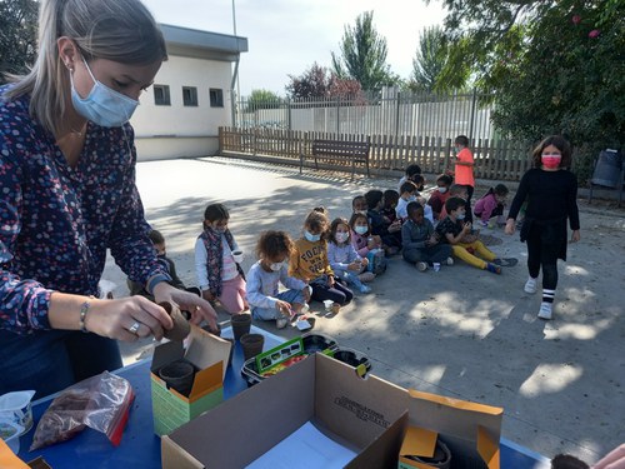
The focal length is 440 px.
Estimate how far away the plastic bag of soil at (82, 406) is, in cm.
136.5
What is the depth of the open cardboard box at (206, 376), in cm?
129.7
